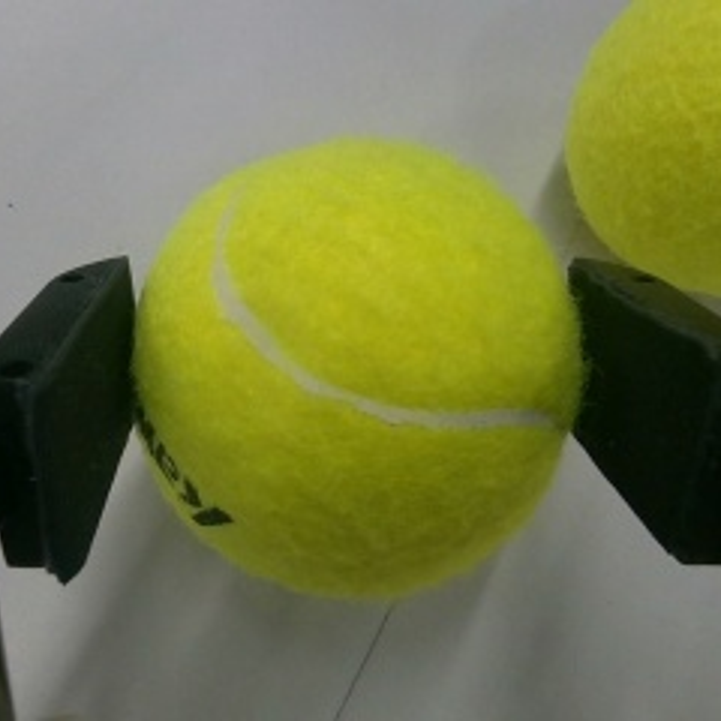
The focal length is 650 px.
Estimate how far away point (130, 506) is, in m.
0.122
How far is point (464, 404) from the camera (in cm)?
6.5
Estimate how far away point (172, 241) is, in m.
0.079
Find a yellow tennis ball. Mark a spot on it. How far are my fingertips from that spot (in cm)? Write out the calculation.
Where the fingertips would meet: pixel (334, 332), depth ~ 10.8 cm
Yellow tennis ball: pixel (355, 337), depth ~ 6.3 cm
Ahead = object depth - fingertip depth = 6.3 - 10.8 = -4.5 cm
Right of the fingertips ~ 0.0 cm
Down from the fingertips ~ 0.2 cm
Total distance = sqrt(ahead**2 + right**2 + down**2) = sqrt((-4.5)**2 + 0.0**2 + 0.2**2) = 4.5 cm
